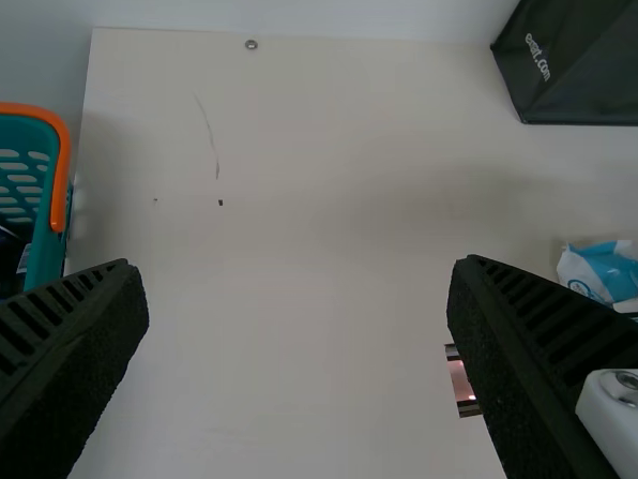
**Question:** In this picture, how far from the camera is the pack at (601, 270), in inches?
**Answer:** Close to 14.1 inches.

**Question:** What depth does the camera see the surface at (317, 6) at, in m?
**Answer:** It's roughly 0.461 meters from the lens.

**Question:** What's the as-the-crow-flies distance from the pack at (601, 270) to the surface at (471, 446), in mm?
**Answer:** About 188 millimeters apart.

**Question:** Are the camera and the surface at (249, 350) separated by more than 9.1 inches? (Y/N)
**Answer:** Y.

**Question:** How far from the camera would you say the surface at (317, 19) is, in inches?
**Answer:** The camera is 18.8 inches from the surface at (317, 19).

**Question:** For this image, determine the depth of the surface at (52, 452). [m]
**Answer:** It's 0.075 meters away.

